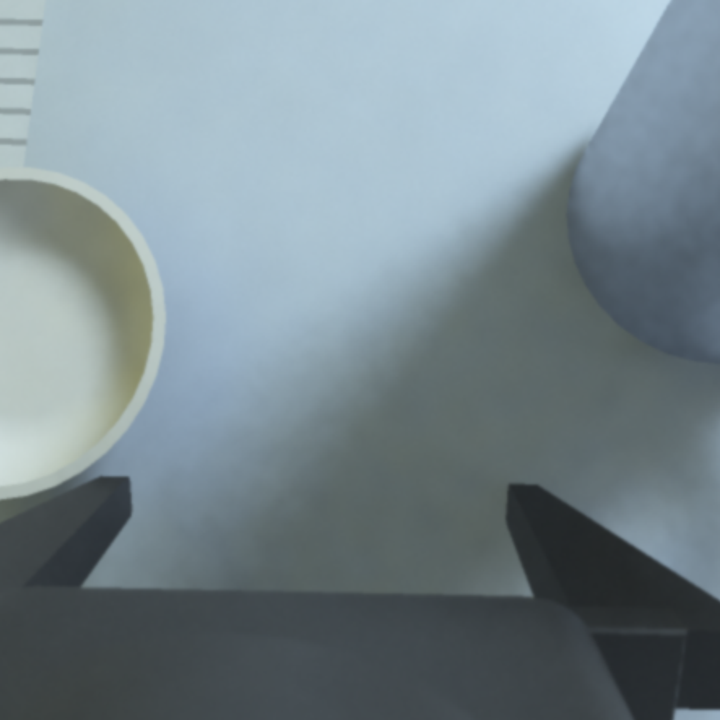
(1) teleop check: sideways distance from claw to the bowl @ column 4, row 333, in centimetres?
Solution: Maybe 8.3 centimetres left.
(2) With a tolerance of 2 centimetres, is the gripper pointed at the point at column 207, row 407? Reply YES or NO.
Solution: NO
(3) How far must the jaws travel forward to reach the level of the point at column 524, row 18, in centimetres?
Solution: About 5.2 centimetres.
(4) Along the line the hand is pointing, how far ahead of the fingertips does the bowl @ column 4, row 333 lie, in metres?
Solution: 0.025 metres in the pointing direction.
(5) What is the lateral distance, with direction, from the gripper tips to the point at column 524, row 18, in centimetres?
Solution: That's 5.3 centimetres right.
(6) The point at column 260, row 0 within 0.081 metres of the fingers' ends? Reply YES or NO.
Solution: NO
